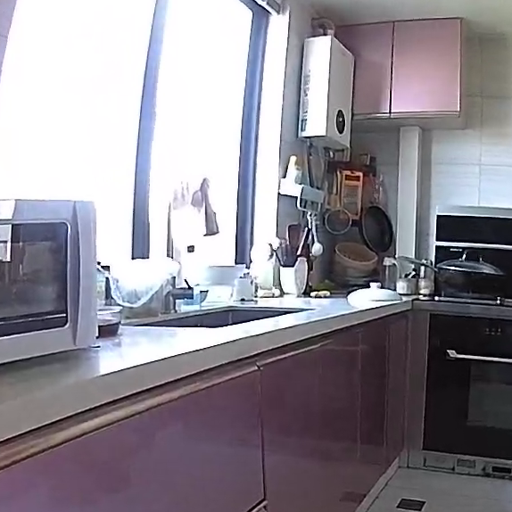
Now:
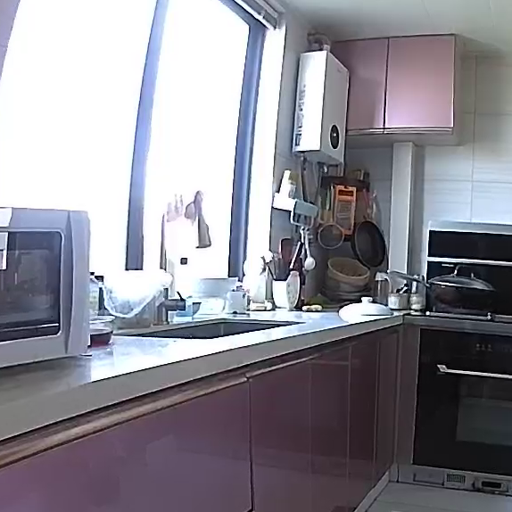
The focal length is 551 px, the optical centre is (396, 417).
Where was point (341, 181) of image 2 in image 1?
[347, 166]
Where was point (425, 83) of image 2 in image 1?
[432, 67]
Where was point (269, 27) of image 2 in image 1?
[273, 12]
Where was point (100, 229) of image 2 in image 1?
[106, 219]
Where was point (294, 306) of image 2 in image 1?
[302, 292]
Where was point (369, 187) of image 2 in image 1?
[376, 172]
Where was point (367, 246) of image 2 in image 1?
[374, 231]
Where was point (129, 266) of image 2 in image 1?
[136, 255]
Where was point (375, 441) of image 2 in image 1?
[385, 427]
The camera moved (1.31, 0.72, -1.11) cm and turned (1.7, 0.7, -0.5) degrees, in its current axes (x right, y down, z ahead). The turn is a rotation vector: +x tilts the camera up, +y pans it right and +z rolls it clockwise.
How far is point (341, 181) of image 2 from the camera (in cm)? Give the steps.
In image 1: (347, 166)
Lens distortion: too large to triangulate
Estimated depth: about 272.0 cm
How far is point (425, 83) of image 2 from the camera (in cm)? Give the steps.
In image 1: (432, 67)
Lens distortion: too large to triangulate
Estimated depth: about 243.1 cm
